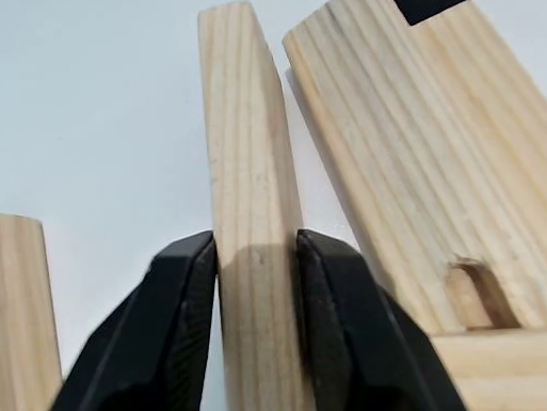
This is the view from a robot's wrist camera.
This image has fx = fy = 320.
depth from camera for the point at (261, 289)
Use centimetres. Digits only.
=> 8.6
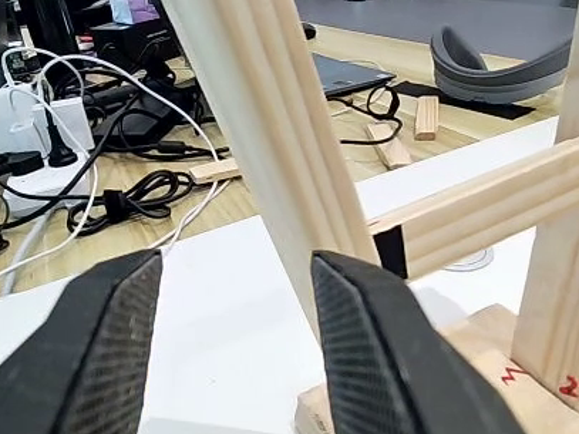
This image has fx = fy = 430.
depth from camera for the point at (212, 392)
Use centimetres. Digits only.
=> 24.8
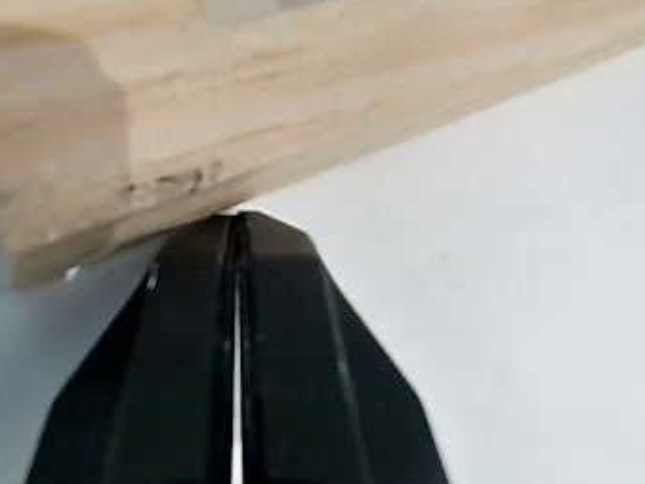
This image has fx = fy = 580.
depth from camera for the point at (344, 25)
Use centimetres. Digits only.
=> 8.6
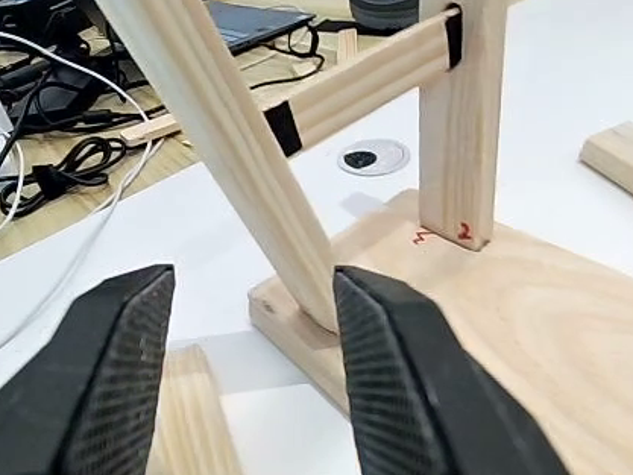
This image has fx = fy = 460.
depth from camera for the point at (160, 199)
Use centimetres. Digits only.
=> 41.8
